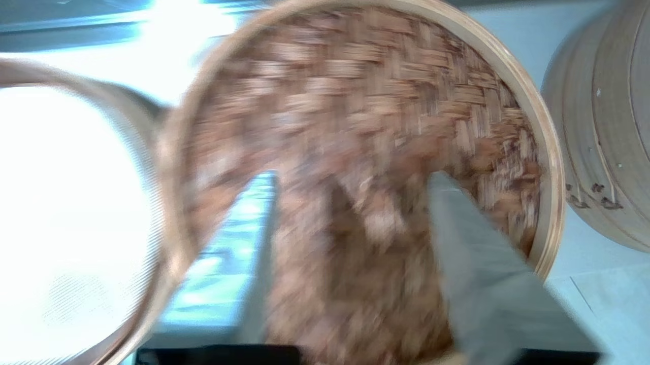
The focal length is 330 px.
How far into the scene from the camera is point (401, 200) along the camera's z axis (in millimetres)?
222

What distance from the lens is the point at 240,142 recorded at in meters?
0.23

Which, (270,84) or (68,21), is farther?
(68,21)

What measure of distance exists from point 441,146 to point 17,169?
35.1 cm

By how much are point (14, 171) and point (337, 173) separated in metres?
0.28

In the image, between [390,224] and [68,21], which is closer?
[390,224]

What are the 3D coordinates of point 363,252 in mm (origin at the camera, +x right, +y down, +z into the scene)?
(24, 46, 221)

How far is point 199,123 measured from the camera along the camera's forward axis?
224 millimetres

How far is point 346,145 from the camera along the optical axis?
0.736ft

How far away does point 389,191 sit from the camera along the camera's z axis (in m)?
0.22

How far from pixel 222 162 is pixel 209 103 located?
43 mm

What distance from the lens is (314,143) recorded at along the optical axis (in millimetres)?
224

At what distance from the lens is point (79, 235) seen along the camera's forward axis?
278 mm

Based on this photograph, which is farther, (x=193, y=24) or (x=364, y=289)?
(x=193, y=24)

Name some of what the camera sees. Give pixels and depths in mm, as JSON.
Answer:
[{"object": "bamboo steamer lid", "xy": [366, 152], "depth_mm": 224}]

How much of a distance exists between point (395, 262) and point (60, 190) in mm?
288

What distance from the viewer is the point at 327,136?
224 mm

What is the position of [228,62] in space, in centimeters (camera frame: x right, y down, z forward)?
(-6.8, -8.4, 22.5)
